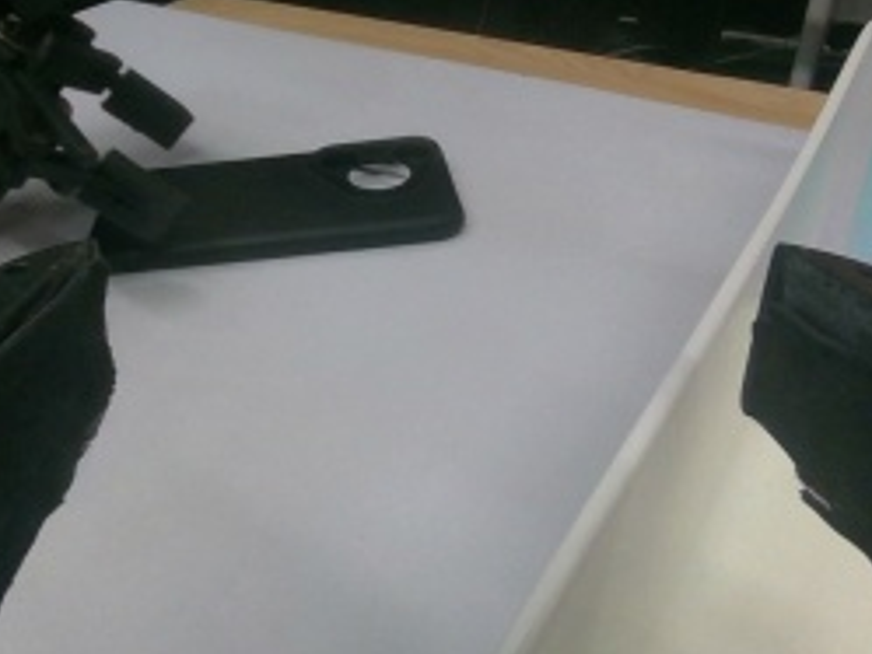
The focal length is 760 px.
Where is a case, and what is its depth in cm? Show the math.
Pixel: (292, 197)
Endpoints: (94, 222), (453, 185)
Size in pixels = √((453 − 94)² + (222 − 185)²) = 361 px
Physical size ≈ 16.2 cm
Depth = focal length × physical size ÷ size in pixels = 760 × 16.2 ÷ 361 = 34.1 cm
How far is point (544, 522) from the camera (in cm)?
20.9
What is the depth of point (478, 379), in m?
0.26
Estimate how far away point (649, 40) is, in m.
1.86
